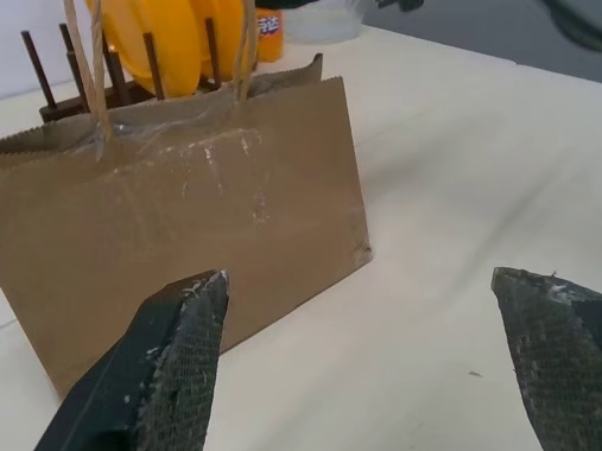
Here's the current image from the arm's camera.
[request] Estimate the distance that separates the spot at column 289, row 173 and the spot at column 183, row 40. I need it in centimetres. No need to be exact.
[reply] 24
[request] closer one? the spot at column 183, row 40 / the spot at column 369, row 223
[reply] spot at column 369, row 223
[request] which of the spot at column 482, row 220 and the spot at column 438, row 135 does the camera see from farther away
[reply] spot at column 438, row 135
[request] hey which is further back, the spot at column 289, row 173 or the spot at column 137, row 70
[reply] spot at column 137, row 70
